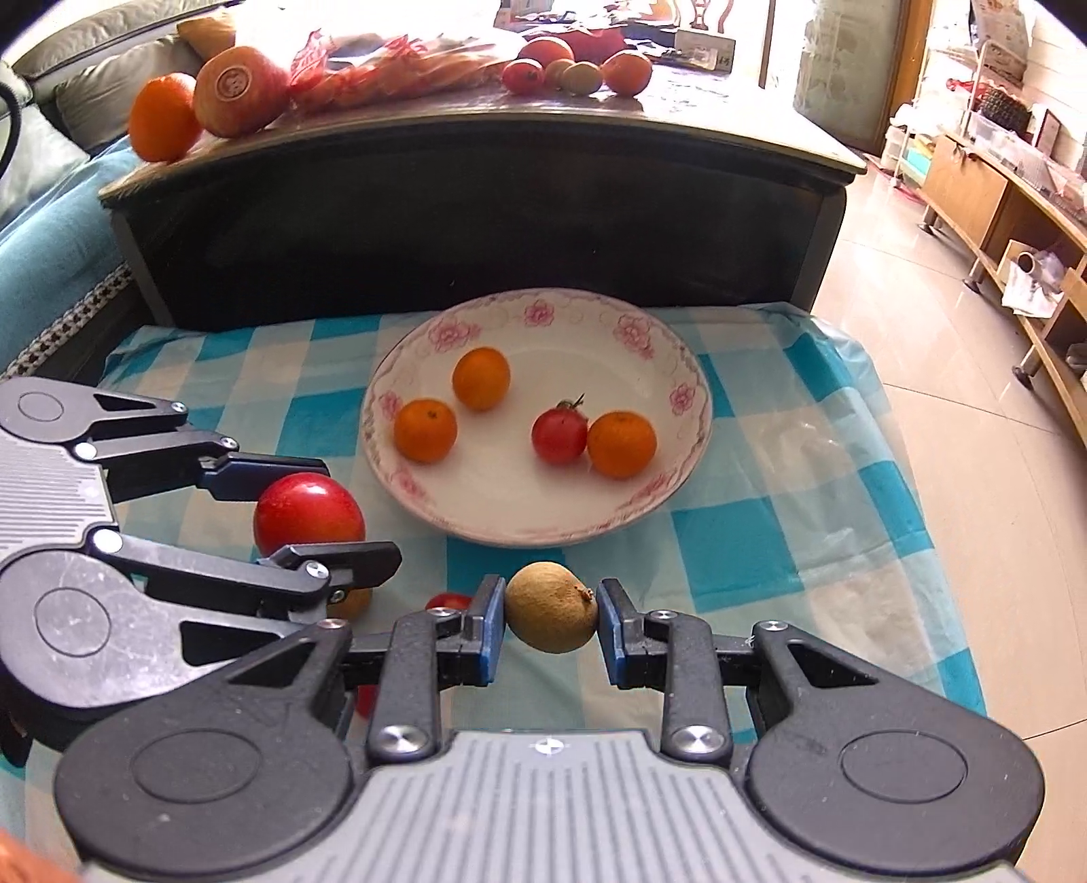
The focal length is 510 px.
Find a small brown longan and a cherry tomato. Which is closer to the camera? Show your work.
Small brown longan: at (552, 606), depth ≈ 12.9 cm
Cherry tomato: at (559, 435), depth ≈ 24.6 cm
Compare the depths: 12.9 < 24.6
Closer to the camera: small brown longan
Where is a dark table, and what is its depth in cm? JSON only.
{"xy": [476, 197], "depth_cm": 29.1}
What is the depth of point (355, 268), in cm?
33.1
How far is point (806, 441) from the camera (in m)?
0.264
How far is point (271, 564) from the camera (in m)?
0.128
